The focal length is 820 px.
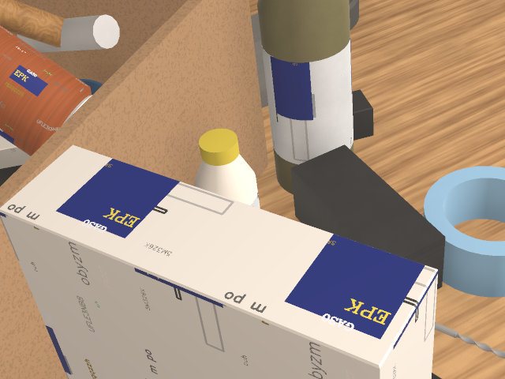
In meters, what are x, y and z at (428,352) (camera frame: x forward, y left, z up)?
(0.353, -0.076, -0.070)

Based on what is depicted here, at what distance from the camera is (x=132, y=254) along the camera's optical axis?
1.143 ft

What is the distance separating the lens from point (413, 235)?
0.641m

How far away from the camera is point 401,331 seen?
11.96 inches

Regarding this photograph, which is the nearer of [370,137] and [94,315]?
[94,315]

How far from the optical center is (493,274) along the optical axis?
0.644 m

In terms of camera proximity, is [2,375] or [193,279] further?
[2,375]

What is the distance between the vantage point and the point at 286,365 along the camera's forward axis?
0.326 meters

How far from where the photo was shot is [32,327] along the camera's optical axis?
1.706ft

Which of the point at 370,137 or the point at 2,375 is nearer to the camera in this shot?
the point at 2,375

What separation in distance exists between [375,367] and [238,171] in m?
0.357

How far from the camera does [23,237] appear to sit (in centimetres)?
38.3

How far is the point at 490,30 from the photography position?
0.959 meters

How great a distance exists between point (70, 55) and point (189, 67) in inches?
9.46

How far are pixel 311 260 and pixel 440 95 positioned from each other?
1.904 feet

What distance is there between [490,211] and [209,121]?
259mm

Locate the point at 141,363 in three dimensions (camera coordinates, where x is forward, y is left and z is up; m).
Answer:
(0.399, 0.054, -0.085)
